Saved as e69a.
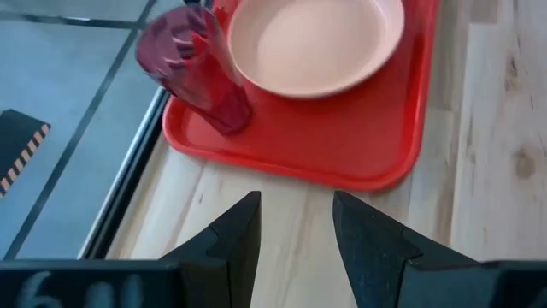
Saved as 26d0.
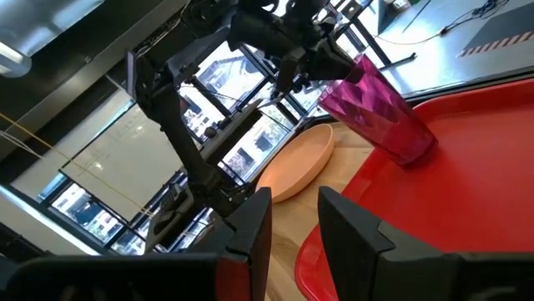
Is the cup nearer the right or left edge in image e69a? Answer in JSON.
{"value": "left"}
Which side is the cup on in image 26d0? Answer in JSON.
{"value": "right"}
